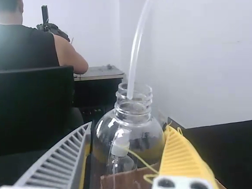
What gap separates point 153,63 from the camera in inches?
59.96

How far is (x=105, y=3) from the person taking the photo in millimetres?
1818

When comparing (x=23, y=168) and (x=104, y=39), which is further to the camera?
(x=104, y=39)

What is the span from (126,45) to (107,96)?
19.54 inches

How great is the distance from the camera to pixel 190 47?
3.747ft

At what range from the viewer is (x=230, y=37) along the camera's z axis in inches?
35.52

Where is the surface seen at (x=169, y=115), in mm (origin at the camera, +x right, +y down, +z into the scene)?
(299, 145, 1391)

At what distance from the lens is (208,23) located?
1.011 meters

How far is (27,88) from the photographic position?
56.0 cm

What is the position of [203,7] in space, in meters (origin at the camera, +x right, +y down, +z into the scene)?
(0.395, -0.442, 1.021)

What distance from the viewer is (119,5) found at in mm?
1830

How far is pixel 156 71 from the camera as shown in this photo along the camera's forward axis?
1.491 meters

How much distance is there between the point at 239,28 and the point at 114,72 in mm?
1047

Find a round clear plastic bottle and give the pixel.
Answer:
[130, 135]

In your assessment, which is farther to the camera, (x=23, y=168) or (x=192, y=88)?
(x=192, y=88)

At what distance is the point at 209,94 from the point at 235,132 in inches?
20.18

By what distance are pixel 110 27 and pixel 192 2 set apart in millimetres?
943

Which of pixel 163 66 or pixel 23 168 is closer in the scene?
pixel 23 168
